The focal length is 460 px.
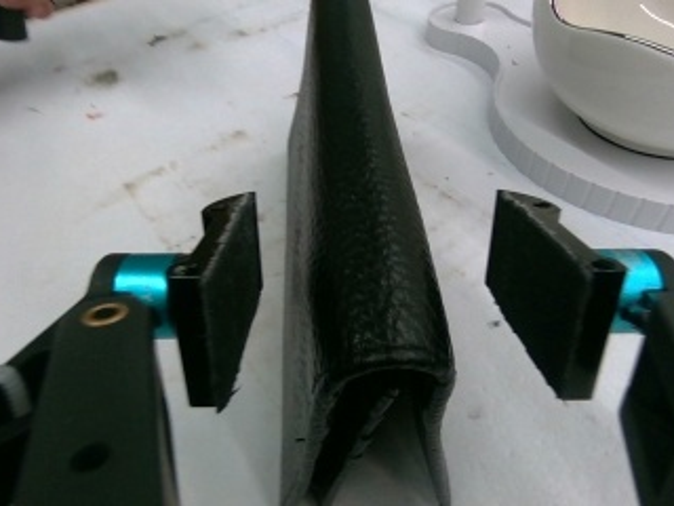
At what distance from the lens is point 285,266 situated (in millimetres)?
200

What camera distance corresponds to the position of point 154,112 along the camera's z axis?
30.3cm

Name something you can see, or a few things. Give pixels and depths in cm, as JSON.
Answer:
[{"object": "case", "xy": [357, 262], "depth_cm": 8.7}]

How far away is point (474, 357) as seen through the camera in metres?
0.164

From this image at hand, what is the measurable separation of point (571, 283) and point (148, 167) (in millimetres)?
241

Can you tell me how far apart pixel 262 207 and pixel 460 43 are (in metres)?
0.187

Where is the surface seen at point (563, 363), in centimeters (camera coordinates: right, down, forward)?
(4.2, 2.1, 8.5)

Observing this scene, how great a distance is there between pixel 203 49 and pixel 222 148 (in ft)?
0.468

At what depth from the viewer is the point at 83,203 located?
0.807 feet

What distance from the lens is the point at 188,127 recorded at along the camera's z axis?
0.937 ft

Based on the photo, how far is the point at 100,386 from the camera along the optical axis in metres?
0.058

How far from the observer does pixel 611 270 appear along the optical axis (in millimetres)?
76

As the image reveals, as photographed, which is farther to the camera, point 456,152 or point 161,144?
point 161,144

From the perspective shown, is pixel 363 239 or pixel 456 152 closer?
pixel 363 239

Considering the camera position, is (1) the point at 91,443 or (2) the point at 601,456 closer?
(1) the point at 91,443

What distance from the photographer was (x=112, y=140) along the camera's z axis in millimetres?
286

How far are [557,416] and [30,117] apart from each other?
0.363 m

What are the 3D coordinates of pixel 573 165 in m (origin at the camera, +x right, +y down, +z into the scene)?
(0.108, -0.040, 0.207)
